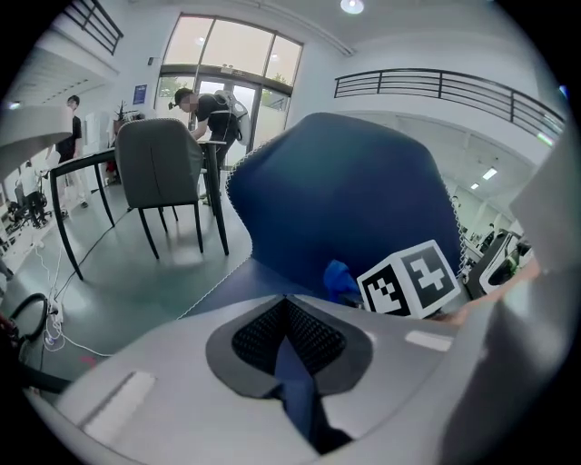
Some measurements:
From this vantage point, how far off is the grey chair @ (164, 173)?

Approximately 45.8 cm

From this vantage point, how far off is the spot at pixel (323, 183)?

Approximately 23.7 cm

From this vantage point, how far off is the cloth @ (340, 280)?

Approximately 23.6 cm

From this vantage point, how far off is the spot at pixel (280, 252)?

Approximately 31.0 cm

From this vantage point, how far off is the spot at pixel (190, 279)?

Approximately 67.4 cm

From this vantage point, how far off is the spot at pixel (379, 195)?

Approximately 20.9 cm

